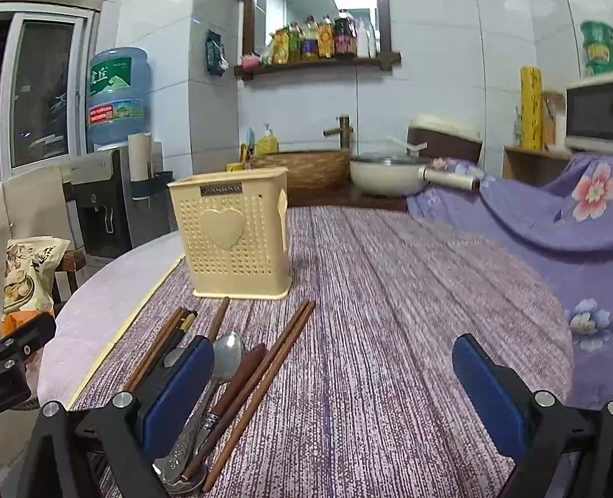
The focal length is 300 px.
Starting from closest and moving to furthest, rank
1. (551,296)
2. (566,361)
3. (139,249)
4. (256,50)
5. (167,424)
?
(167,424) < (566,361) < (551,296) < (139,249) < (256,50)

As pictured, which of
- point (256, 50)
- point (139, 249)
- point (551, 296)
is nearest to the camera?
point (551, 296)

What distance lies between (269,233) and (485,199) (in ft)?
2.18

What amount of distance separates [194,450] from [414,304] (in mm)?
280

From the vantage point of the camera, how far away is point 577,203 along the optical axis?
49.9 cm

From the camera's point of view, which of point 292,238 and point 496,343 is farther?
point 292,238

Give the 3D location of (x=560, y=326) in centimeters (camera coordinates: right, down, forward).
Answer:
(28.8, 8.9, 23.7)

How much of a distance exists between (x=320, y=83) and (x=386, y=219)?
88.2cm

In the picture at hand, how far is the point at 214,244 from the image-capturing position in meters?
0.35

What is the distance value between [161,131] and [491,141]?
1435mm

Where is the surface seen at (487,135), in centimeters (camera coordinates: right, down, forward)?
(80.9, -51.9, 108.7)

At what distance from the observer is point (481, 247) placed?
0.48m

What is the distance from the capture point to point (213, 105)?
1144 millimetres

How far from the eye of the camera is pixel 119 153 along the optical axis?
2.804 ft

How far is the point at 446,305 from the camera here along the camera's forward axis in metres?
0.32

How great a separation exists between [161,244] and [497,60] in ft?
4.88

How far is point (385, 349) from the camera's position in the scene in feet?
0.86

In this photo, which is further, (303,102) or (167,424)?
(303,102)

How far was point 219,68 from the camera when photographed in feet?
3.42

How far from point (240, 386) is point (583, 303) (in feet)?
1.99

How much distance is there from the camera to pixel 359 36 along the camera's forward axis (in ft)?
3.32

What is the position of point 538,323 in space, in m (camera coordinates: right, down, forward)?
(0.261, 0.085, 0.253)

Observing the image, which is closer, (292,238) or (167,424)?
(167,424)
